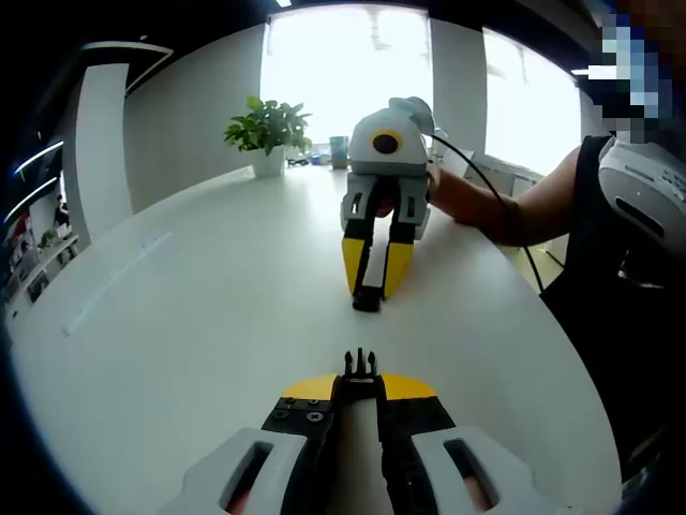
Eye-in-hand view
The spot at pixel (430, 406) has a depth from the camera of 0.073 m.
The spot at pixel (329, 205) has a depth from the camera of 0.421 m.
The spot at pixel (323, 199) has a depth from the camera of 0.468 m.
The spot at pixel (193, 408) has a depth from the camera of 0.091 m.
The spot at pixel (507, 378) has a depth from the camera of 0.114 m.
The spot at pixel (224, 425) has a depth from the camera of 0.088 m.
